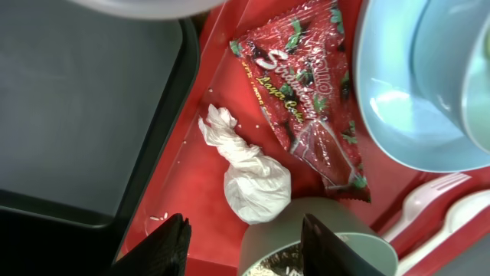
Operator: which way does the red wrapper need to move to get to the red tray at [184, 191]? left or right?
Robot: left
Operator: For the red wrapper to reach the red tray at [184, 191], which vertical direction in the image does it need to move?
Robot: down
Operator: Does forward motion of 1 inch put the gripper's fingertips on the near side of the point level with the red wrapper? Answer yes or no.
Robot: yes
